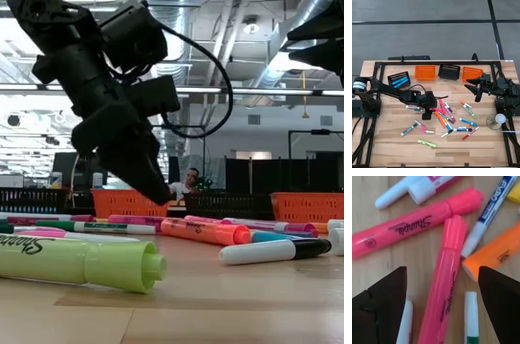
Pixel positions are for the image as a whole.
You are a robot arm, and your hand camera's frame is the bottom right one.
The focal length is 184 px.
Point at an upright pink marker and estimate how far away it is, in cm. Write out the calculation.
Location: (443, 281)
Opposite edges: (433, 278), (454, 283)
Size in pixels = √((454 − 433)² + (283 − 278)²) = 22 px
Real size ≈ 1.5 cm
Distance from the camera = focal length × real size / size in pixels = 184 × 1.5 / 22 = 12.5 cm
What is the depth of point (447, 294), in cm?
13.1
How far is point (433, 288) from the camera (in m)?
0.14
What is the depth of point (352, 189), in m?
0.17
